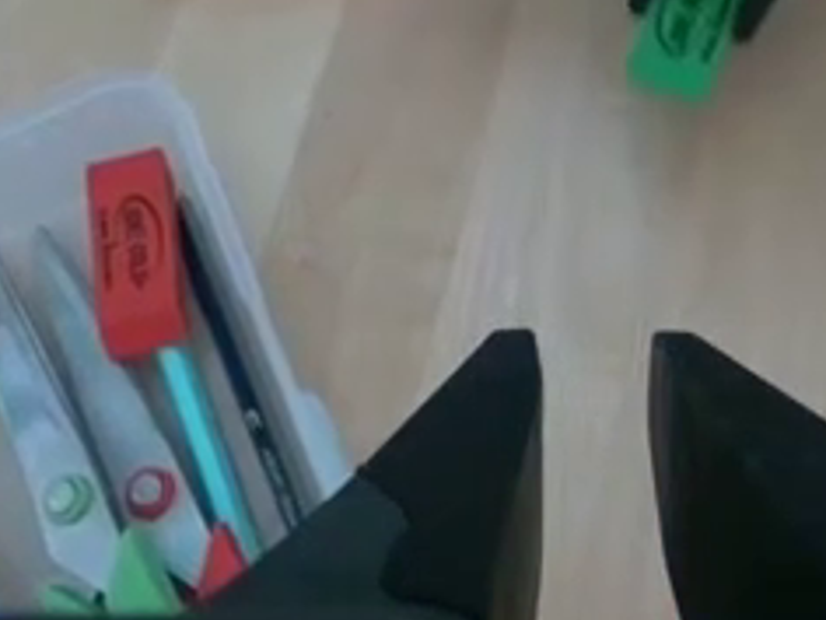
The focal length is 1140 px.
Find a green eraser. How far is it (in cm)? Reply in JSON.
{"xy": [684, 36], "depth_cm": 25.9}
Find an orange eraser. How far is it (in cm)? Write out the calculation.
Pixel: (131, 180)
Edges: (129, 156), (143, 359)
Size in pixels = √((143 − 129)² + (359 − 156)²) = 203 px
Physical size ≈ 4.9 cm
Depth = focal length × physical size ÷ size in pixels = 1140 × 4.9 ÷ 203 = 27.5 cm
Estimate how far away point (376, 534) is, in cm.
6.7
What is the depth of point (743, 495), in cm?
7.7
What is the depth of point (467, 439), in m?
0.08
